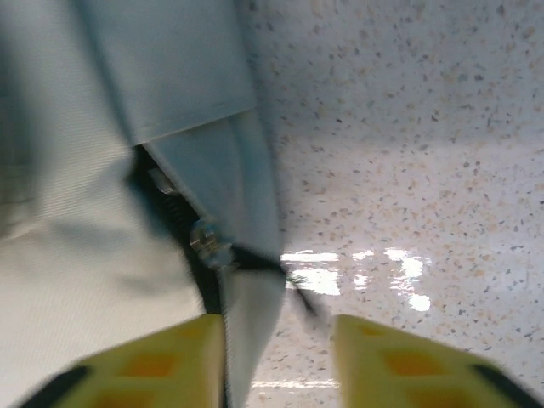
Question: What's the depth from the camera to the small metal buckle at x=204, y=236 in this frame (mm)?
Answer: 101

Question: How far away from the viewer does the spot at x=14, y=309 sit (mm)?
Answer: 106

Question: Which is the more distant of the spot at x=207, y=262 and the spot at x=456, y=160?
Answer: spot at x=456, y=160

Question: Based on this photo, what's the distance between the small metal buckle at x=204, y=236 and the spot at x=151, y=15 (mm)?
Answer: 70

